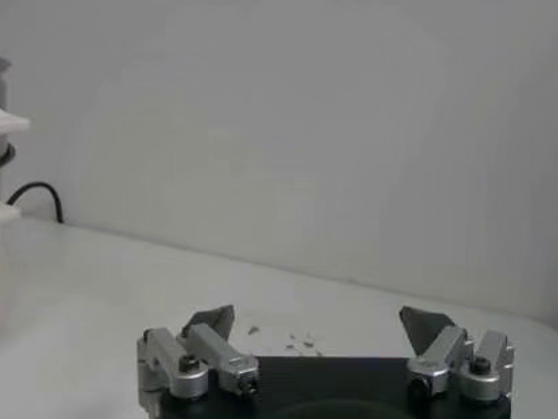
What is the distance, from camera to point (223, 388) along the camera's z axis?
0.145 meters

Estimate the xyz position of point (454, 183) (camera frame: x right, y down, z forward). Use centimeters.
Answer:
(20.0, -3.0, 49.8)

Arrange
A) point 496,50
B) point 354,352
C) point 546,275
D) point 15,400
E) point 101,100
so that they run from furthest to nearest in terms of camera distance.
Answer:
point 101,100 → point 546,275 → point 496,50 → point 354,352 → point 15,400

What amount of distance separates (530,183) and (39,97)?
61.7cm

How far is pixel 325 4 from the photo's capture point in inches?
19.05

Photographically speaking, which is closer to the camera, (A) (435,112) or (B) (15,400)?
(B) (15,400)

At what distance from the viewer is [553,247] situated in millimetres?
489

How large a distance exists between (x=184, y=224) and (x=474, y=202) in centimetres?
36.3

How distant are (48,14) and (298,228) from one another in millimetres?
411

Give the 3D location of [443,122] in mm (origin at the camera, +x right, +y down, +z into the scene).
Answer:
(182, -95, 484)

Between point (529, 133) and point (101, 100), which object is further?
point (101, 100)

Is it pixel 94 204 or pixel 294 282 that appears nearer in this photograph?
pixel 294 282

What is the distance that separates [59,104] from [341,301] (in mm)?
441

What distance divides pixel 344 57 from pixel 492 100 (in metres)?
0.167

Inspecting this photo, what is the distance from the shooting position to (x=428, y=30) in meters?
0.464

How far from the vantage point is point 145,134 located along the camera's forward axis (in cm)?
57.6

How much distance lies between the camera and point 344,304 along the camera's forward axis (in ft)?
1.627

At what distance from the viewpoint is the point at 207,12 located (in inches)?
20.46

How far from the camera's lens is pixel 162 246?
0.593 meters

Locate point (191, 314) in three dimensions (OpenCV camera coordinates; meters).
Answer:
(-0.086, 0.104, 0.440)

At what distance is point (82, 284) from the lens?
0.476m

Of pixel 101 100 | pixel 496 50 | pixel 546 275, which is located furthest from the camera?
pixel 101 100

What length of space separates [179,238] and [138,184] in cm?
8.8
